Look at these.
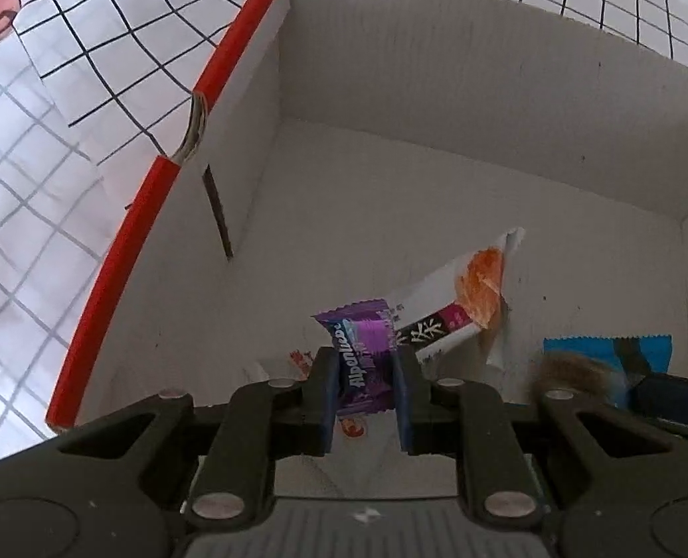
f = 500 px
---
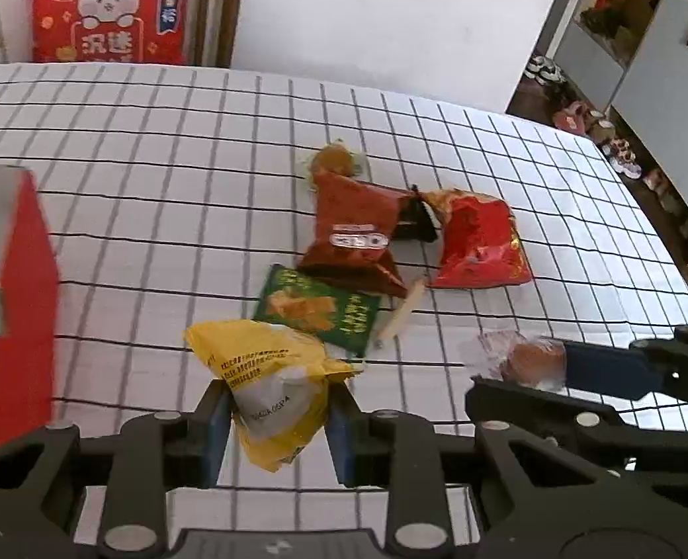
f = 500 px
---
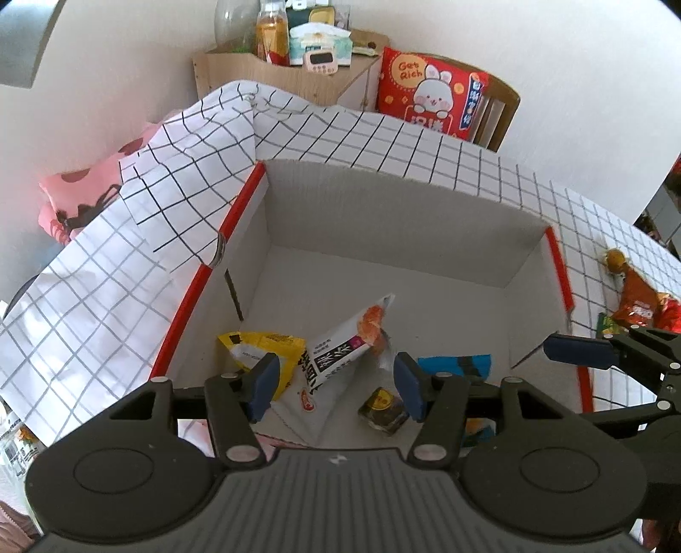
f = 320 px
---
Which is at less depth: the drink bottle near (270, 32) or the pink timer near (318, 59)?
the drink bottle

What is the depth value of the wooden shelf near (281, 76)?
about 51.3cm

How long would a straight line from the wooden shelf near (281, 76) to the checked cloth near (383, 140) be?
about 24.6cm

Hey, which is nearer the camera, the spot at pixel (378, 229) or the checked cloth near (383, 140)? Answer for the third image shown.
the spot at pixel (378, 229)

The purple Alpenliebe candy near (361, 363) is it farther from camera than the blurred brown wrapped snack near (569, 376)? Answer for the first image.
no

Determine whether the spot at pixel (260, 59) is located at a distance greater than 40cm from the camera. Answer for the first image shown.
no

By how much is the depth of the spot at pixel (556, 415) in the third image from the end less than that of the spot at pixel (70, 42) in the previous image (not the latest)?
73.5cm

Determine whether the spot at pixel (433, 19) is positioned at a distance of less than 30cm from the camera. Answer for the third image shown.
no

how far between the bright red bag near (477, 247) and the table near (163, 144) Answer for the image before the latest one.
about 29.8cm

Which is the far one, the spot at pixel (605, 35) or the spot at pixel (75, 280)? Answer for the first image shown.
the spot at pixel (75, 280)

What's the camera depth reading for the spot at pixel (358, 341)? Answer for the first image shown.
about 15.1cm

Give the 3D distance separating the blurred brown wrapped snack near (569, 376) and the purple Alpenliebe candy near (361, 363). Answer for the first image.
about 11.6cm

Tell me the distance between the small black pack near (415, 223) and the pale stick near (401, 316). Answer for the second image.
about 8.6cm

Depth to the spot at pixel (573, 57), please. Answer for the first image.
about 19.9cm

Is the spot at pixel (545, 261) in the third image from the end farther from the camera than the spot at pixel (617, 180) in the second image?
no

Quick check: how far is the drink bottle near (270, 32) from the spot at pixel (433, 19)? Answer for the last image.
about 63.5cm

